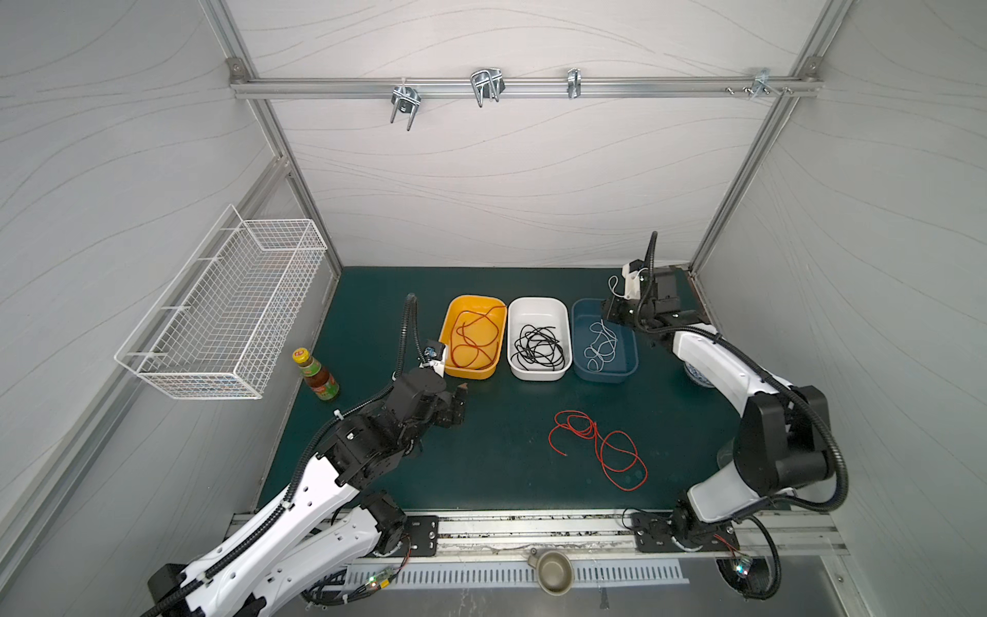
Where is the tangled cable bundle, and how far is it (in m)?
(616, 453), 0.858 m
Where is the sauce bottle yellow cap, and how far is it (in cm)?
(318, 378), 85.3 cm
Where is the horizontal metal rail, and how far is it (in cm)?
(239, 88), 78.6 cm
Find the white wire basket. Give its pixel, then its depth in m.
(222, 326), 0.693 m
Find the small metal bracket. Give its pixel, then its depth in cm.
(574, 85), 80.1 cm
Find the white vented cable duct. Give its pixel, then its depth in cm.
(400, 577), 70.8 cm
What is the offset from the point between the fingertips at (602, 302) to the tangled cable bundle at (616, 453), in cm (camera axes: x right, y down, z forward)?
1.7, 34.4, -5.7
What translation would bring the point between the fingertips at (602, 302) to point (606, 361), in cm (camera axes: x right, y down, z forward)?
3.5, 15.7, 9.0
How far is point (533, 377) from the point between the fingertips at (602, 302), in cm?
26.2
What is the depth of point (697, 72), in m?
0.83
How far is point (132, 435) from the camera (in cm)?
59.1
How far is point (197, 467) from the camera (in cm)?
68.0
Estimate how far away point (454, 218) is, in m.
1.11
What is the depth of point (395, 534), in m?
0.66
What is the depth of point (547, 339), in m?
1.06
